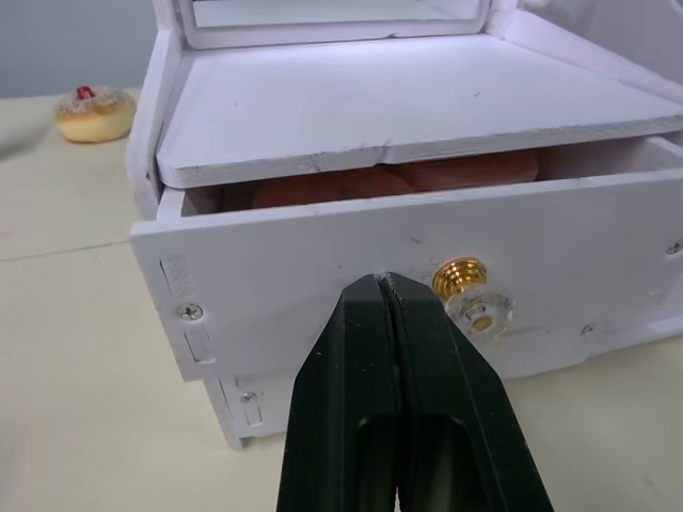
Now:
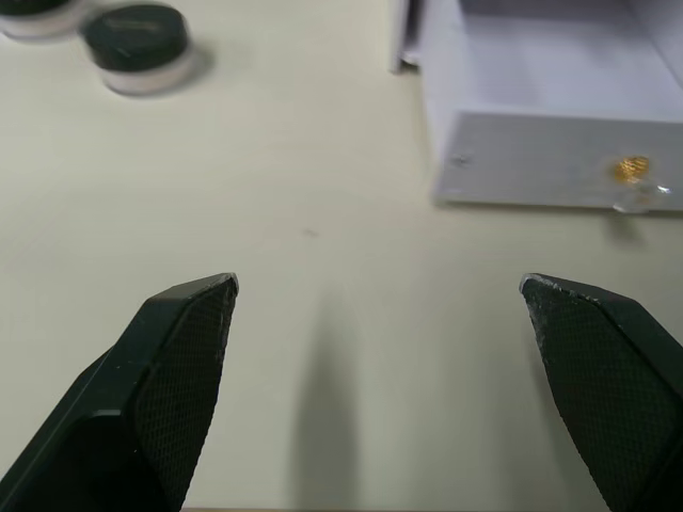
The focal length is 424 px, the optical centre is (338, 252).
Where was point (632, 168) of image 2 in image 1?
moved
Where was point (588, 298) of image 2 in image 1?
on the gripper
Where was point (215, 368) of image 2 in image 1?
on the gripper
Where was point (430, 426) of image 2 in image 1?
out of view
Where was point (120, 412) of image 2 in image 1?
on the gripper
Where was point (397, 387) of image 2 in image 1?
out of view
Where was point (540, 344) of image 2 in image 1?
on the gripper
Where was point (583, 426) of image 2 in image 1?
on the gripper
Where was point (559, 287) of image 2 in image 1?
on the gripper
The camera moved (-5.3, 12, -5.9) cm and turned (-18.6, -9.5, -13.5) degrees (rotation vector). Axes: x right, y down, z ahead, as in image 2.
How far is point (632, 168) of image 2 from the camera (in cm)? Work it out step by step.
Same point in image 1: it moved, so can't triangulate
Estimated depth: about 15.8 cm
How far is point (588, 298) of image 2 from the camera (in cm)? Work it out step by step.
Same point in image 1: it moves with the camera, so can't triangulate
Estimated depth: about 7.7 cm
